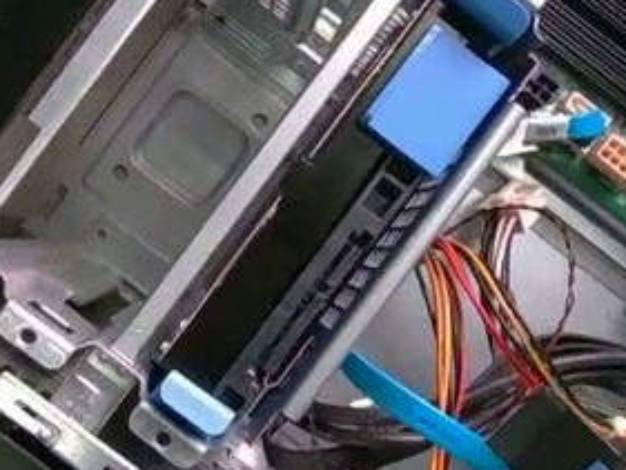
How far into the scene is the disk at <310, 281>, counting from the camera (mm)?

I'd say 193 millimetres.

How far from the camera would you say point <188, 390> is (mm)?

That's 181 millimetres.

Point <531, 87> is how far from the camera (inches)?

Its depth is about 12.9 inches.

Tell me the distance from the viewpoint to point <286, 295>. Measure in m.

Looks like 0.191 metres.

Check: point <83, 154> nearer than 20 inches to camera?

yes

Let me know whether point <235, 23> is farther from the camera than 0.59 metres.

no

